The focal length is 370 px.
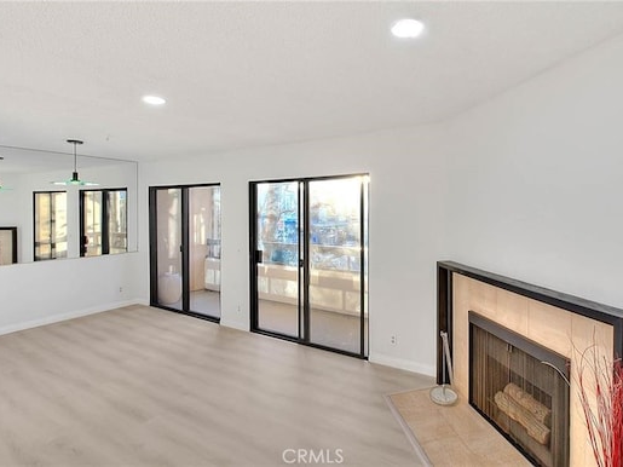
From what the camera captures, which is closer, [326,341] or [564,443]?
[564,443]

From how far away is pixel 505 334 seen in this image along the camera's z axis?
8.15 ft

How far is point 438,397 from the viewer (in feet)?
10.0

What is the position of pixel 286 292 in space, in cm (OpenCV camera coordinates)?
(-32, 76, 479)

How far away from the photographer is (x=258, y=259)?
4.98 m

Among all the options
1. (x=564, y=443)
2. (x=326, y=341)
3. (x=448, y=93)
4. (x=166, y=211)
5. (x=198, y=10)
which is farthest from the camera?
(x=166, y=211)

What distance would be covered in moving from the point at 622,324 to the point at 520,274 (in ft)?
2.71

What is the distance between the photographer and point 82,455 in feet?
8.31

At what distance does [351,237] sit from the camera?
4.14m

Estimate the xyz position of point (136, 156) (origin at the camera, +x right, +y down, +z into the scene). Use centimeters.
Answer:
(-264, -116, 575)

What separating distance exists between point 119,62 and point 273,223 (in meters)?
2.88

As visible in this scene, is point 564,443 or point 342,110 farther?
point 342,110

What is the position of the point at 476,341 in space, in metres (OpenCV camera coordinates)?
(1.34, 0.88, 2.91)

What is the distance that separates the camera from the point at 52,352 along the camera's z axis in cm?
436

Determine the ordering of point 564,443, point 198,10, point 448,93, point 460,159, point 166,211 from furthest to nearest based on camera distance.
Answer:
point 166,211 → point 460,159 → point 448,93 → point 564,443 → point 198,10

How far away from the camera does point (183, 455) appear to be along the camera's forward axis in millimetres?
2502

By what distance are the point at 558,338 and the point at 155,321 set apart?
512 cm

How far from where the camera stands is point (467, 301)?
118 inches

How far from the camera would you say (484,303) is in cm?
276

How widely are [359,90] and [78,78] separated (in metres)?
1.81

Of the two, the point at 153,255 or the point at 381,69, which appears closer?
the point at 381,69

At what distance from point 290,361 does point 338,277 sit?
1.06 metres

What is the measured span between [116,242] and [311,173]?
153 inches
